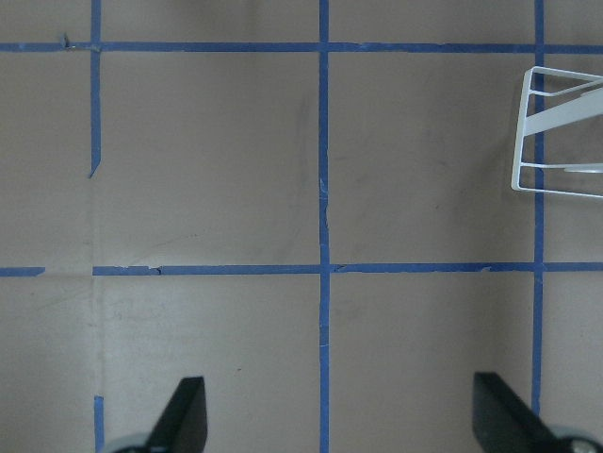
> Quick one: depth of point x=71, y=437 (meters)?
0.48 meters or so.
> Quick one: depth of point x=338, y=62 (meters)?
0.47 meters or so.
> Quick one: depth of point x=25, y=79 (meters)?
0.46 meters or so.
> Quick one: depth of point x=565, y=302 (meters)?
0.49 meters or so.
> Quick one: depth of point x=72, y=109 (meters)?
0.47 meters or so.
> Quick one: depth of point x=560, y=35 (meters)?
0.48 meters or so.
